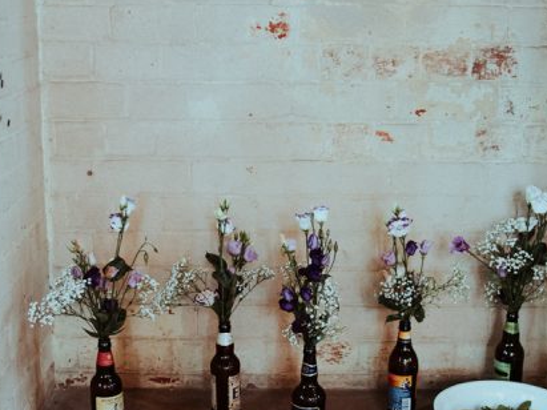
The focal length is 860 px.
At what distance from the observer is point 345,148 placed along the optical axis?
2618mm

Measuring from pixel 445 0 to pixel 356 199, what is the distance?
65cm

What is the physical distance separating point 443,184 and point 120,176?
3.26ft

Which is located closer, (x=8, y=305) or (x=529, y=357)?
(x=8, y=305)

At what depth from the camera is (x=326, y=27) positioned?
2.55 meters

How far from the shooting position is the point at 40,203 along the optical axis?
258cm

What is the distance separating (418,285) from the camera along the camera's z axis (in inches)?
101

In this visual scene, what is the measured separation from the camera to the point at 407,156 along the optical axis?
8.62ft

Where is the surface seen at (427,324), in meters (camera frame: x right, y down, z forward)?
(0.49, 0.38, 2.75)

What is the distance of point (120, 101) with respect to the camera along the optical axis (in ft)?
8.46

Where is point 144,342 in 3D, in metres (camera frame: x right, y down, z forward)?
(-0.41, 0.44, 2.74)

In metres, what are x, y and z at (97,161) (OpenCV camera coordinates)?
(-0.54, -0.13, 2.61)

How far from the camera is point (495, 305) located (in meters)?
2.73

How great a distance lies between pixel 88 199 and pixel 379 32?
1019mm

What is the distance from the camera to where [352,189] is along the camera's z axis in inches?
104

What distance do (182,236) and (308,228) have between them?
450mm

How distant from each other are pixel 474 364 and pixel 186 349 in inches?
36.3

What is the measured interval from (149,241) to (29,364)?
1.67ft

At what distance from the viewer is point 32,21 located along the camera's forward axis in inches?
97.8
